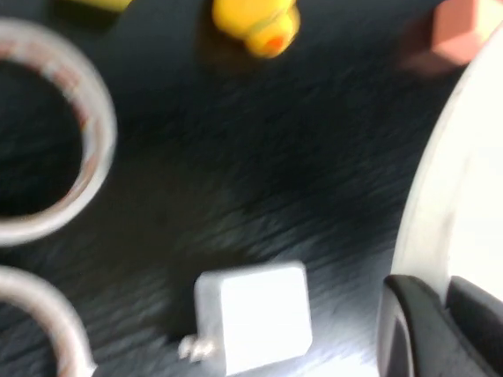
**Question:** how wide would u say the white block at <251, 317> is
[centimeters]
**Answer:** 6.3 centimeters or so.

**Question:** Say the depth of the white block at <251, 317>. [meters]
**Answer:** 0.278 meters.

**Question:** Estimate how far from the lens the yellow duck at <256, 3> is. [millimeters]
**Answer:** Close to 305 millimeters.

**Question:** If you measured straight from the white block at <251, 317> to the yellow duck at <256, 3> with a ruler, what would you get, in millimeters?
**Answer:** Close to 175 millimeters.

